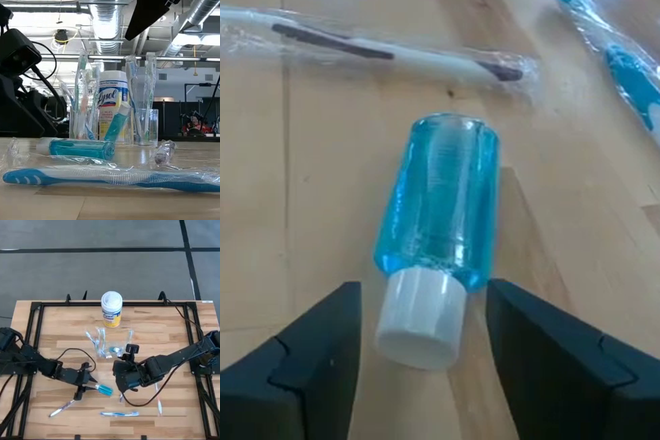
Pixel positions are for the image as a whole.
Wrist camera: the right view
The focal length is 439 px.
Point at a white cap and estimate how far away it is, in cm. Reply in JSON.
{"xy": [419, 323], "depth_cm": 11.0}
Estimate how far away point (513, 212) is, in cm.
16.3
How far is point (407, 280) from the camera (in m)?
0.118
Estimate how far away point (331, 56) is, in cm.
21.5
